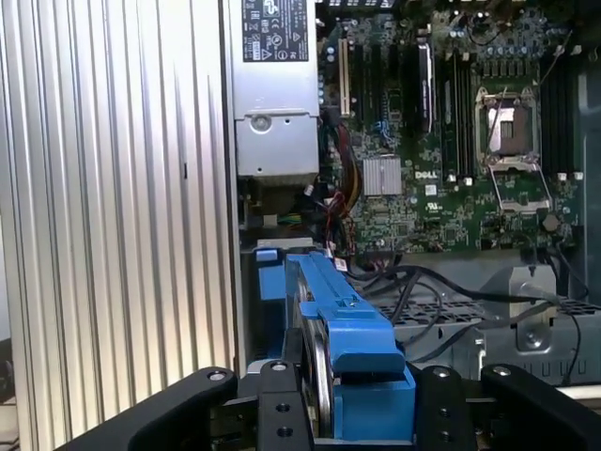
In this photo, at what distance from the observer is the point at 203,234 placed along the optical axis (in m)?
0.452

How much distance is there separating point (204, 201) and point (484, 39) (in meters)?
0.386

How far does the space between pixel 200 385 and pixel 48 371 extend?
1.557ft

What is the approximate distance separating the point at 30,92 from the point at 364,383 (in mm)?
519

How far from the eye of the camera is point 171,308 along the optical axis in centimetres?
45.2

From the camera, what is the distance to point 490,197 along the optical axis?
17.40 inches

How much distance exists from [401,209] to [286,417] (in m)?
0.383

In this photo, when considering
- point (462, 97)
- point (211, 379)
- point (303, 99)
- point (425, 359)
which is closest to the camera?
point (211, 379)

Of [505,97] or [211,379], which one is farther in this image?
[505,97]

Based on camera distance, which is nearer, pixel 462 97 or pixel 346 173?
pixel 346 173

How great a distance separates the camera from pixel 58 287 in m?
0.449

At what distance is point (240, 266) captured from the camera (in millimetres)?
299

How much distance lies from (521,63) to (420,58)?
16.7cm

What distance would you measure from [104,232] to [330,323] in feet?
1.387

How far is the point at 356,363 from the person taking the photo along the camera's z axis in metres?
0.097

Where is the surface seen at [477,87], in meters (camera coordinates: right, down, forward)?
(0.209, -0.167, 0.435)

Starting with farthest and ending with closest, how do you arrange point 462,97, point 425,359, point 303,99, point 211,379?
point 462,97 > point 425,359 > point 303,99 > point 211,379

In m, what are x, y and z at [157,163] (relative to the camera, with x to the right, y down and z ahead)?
(-0.177, -0.079, 0.446)

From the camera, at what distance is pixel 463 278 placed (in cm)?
45.3

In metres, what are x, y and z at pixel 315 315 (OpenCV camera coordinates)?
(0.005, 0.030, 0.127)

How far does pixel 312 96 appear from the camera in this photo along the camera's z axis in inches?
11.15

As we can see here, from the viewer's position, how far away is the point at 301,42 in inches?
11.08

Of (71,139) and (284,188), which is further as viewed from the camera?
(71,139)
